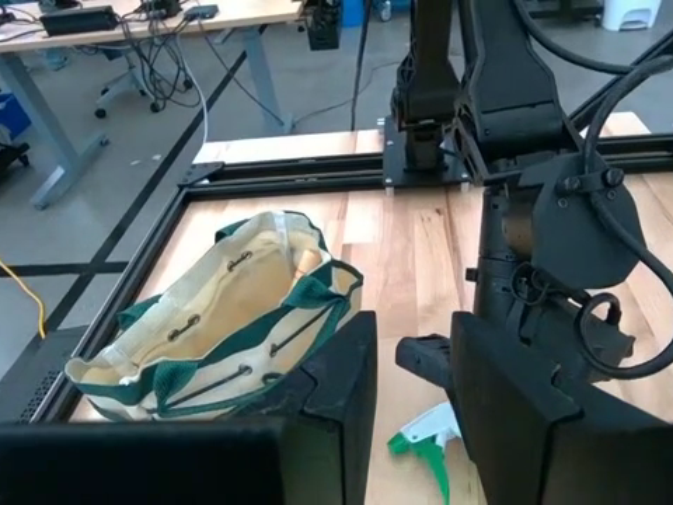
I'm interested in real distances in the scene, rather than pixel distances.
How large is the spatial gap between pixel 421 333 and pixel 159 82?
3.279 metres

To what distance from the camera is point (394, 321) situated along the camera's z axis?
0.481 m

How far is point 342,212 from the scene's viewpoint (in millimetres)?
638

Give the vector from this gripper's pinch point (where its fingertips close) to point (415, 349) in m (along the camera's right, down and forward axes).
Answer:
(0.034, 0.045, 0.192)

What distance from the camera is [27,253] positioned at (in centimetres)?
217.8

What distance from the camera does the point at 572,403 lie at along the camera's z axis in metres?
0.060

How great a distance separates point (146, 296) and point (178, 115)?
2.768 m

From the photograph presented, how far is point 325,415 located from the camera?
0.201 ft

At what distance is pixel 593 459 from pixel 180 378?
0.975 ft

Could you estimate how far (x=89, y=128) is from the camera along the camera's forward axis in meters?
3.058

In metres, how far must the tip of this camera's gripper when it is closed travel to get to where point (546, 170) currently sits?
0.177

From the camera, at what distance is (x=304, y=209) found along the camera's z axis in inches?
25.86

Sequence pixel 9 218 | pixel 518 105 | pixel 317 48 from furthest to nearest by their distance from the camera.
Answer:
pixel 9 218 → pixel 317 48 → pixel 518 105

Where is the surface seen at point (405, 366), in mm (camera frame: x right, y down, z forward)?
(48, 79, 309)

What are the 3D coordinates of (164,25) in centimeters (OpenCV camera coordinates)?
(-64.6, -85.8, 177.6)

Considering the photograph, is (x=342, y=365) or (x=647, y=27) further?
(x=647, y=27)

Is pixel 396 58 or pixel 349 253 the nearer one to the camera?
pixel 349 253

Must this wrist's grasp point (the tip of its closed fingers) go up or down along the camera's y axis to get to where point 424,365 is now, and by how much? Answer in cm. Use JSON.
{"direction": "down", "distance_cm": 5.4}

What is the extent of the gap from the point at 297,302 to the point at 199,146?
2.571 meters

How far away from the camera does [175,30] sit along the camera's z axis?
5.776 feet

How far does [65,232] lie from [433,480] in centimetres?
236.2

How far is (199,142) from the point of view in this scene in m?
2.750

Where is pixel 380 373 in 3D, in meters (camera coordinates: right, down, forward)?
(0.044, 0.118, 0.438)

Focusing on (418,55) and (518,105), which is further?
(418,55)

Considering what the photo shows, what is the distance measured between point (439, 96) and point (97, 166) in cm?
262.3

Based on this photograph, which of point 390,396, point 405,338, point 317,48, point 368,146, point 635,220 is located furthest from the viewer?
point 317,48

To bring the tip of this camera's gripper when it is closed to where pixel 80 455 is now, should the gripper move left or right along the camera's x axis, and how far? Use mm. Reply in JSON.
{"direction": "left", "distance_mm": 40}
